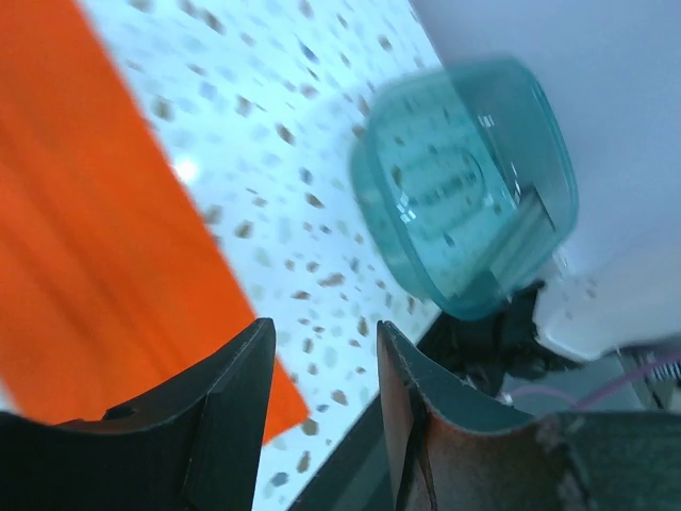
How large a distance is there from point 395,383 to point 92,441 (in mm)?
65

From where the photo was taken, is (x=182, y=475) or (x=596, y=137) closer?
(x=182, y=475)

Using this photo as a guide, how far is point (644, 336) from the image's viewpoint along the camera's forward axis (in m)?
0.300

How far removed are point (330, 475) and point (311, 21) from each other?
18.30 inches

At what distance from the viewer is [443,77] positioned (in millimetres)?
550

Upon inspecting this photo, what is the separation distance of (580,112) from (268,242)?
0.459 metres

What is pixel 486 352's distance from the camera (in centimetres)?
45.1

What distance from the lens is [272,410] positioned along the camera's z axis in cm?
35.8

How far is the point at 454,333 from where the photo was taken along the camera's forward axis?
488 mm

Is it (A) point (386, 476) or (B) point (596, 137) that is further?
(B) point (596, 137)

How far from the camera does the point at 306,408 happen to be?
380mm

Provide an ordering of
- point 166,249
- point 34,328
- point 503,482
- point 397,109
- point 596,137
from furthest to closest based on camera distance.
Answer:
point 596,137, point 397,109, point 166,249, point 34,328, point 503,482

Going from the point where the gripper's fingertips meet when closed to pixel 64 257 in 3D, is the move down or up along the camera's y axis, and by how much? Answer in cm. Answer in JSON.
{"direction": "up", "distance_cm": 2.6}

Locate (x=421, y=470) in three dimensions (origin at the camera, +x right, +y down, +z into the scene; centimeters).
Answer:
(1.2, 3.4, 6.7)

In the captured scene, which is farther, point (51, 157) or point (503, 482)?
point (51, 157)

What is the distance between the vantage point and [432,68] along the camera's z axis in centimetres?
56.1

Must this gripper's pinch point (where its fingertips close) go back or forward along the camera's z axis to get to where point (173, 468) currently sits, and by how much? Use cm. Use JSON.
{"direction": "back", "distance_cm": 9.0}

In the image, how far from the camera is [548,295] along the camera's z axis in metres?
0.382

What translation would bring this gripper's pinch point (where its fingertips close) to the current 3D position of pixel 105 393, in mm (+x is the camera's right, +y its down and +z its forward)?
(-162, 70, 141)

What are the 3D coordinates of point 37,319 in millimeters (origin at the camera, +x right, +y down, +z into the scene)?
(-206, 40, 272)

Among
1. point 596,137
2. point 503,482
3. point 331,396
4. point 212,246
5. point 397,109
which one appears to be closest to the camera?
point 503,482

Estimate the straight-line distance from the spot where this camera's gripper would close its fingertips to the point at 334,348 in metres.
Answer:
0.268

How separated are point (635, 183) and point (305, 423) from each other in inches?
21.05

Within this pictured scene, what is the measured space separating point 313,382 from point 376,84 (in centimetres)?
34.6

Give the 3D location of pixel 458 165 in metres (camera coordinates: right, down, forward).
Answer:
(0.150, -0.126, 0.560)

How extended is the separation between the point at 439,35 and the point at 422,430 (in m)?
0.654

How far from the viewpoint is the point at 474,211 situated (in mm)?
567
